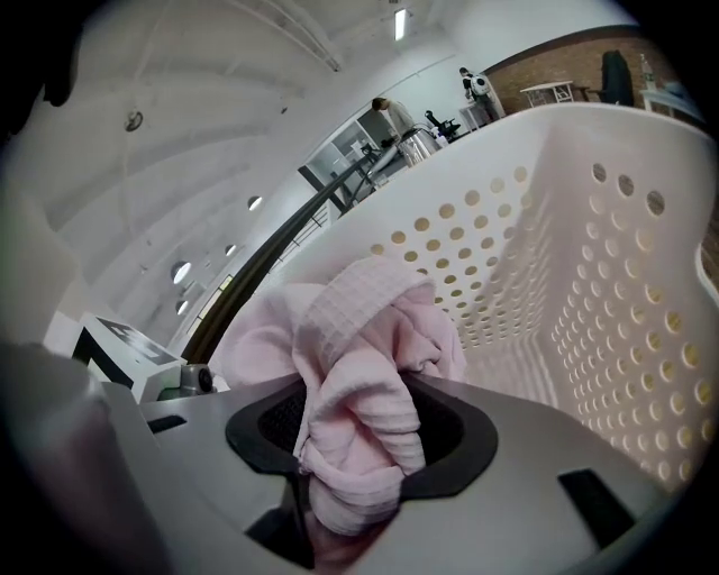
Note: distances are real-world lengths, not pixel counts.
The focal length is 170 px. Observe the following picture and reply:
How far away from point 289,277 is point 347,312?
7.2 cm

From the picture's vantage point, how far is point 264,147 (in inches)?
119.20

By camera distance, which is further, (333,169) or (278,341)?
(333,169)

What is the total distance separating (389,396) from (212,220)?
5.282 metres

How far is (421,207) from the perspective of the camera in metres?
0.087

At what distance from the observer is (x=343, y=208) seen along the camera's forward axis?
1147mm

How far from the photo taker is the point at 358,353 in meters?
0.081

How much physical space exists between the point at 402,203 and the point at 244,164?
5.051 m

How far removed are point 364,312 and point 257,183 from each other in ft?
16.764

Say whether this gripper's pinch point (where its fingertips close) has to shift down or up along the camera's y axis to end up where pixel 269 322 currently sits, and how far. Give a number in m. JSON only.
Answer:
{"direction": "up", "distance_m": 0.028}

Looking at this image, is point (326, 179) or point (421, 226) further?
point (326, 179)

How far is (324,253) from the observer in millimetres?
114

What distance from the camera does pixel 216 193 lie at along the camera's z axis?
293.4 centimetres

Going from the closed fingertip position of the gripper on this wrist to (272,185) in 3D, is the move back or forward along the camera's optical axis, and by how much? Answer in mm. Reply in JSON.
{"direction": "forward", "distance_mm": 3657}

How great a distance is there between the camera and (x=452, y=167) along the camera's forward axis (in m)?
0.072

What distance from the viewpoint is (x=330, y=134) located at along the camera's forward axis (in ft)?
11.255

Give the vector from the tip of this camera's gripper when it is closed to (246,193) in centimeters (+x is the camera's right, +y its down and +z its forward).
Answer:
(-294.7, -247.3, 345.5)

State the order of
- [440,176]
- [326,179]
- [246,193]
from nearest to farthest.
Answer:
[440,176]
[246,193]
[326,179]

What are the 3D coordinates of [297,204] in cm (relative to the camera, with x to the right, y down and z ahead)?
(-178.2, -230.6, 430.8)

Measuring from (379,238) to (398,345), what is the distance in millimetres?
67

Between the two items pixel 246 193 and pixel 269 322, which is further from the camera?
pixel 246 193

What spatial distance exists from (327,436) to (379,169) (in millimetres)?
2076

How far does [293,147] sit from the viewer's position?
3359 millimetres

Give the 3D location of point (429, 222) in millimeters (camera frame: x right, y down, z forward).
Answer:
(41, -38, 93)

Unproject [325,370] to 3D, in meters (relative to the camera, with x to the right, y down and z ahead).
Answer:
(-0.020, 0.048, 0.090)

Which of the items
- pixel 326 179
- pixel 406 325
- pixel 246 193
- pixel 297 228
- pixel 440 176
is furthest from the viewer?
pixel 326 179

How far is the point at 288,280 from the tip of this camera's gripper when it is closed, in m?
0.083
